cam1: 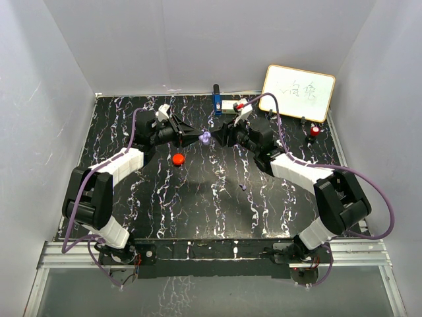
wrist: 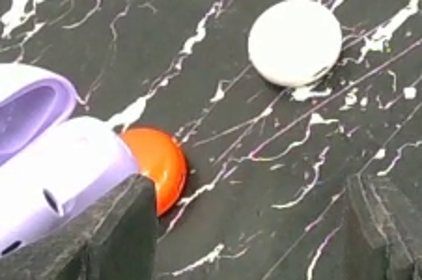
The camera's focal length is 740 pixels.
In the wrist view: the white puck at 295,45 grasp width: 0.050 m
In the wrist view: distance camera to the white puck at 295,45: 0.385 m
